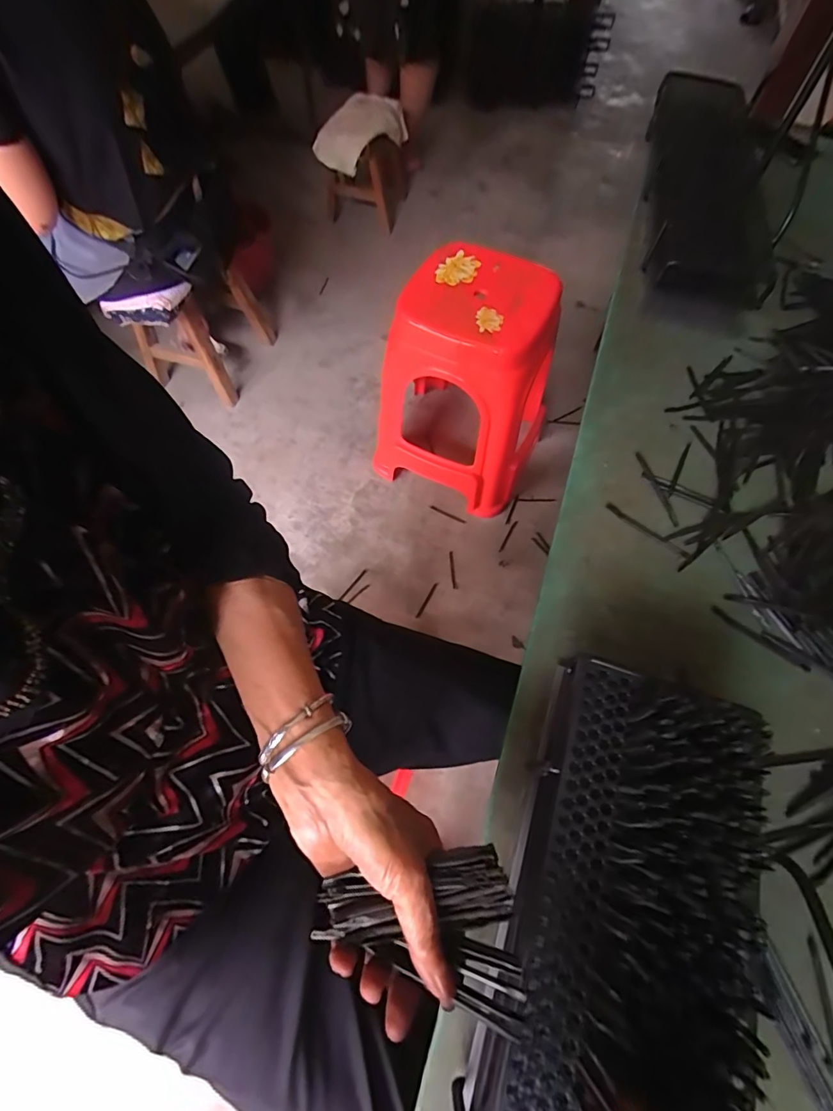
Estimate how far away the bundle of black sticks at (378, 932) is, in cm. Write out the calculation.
Edge pixels: (320, 915), (512, 915)
True size ~ 11.4 cm
Size in pixels = 512 - 320 = 192 px
Focal length ~ 450 px
Distance from the camera = focal length * true size / size in pixels = 450 * 11.4 / 192 = 26.7 cm
